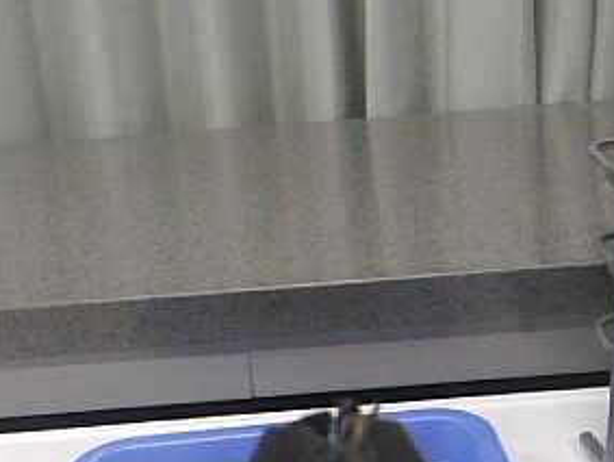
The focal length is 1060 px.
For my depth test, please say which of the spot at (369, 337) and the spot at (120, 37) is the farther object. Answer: The spot at (120, 37) lies farther out.
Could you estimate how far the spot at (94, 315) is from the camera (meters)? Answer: I'd estimate 0.748 m.
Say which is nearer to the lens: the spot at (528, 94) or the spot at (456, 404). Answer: The spot at (456, 404) sits closer.
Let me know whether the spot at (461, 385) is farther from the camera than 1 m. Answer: Nope.
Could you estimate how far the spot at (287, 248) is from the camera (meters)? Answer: I'd estimate 0.830 m.
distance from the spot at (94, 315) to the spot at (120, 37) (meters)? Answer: ~0.613 m
